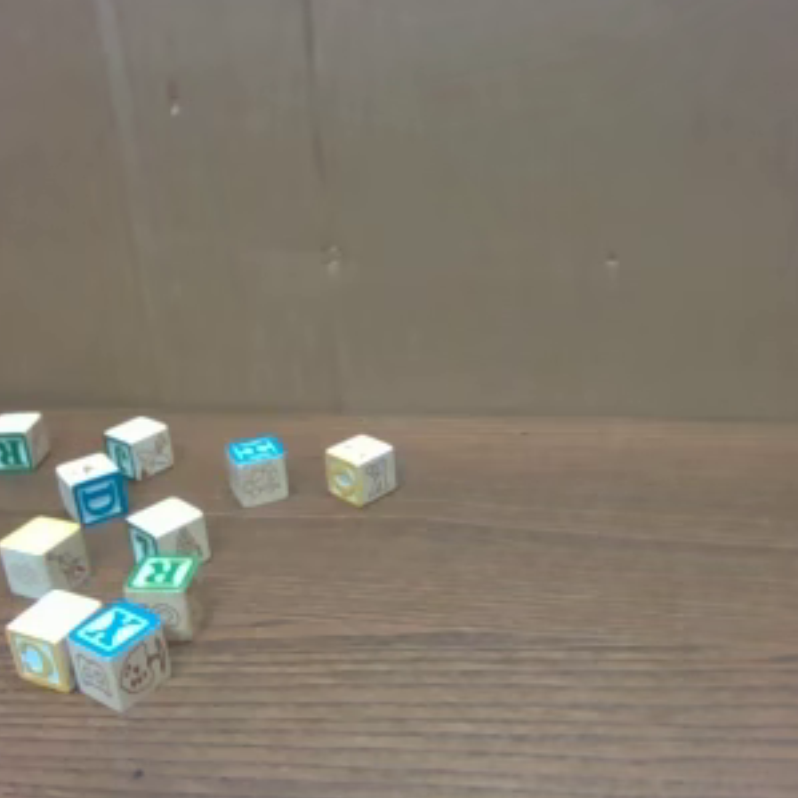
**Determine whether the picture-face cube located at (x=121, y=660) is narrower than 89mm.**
Yes.

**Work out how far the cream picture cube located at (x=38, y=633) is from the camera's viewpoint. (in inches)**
~14.8in.

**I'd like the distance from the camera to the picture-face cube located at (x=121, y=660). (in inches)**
~14.2in.

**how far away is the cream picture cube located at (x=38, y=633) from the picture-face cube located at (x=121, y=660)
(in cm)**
~4.4cm.

